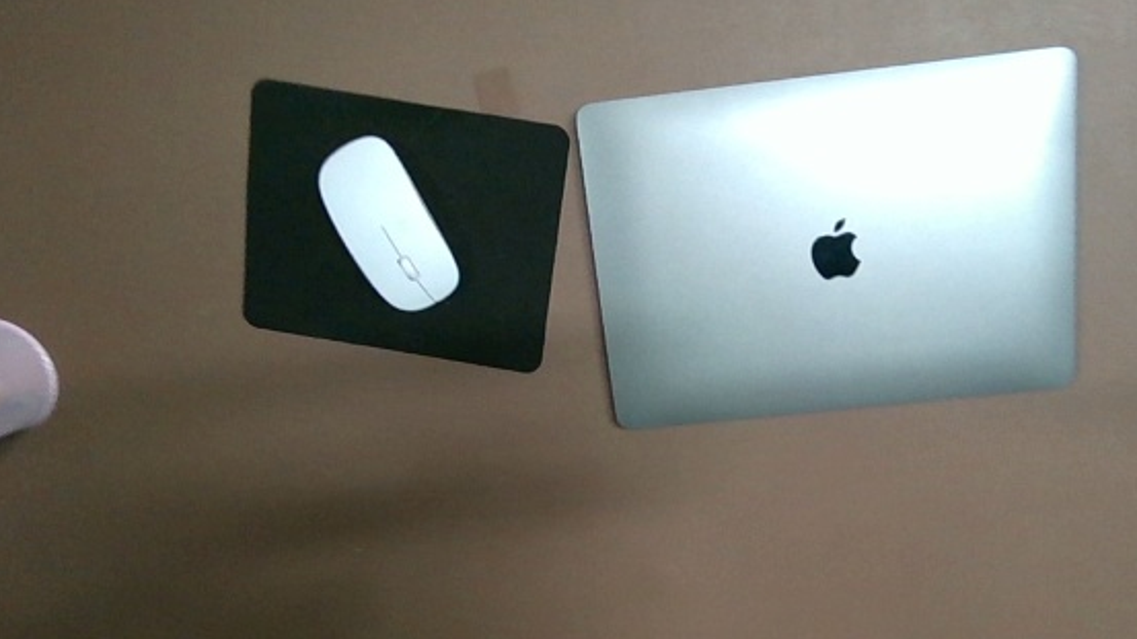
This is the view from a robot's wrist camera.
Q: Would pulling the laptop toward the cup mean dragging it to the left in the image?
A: yes
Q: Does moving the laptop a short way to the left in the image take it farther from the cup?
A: no
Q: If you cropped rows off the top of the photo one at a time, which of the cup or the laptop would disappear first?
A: the laptop
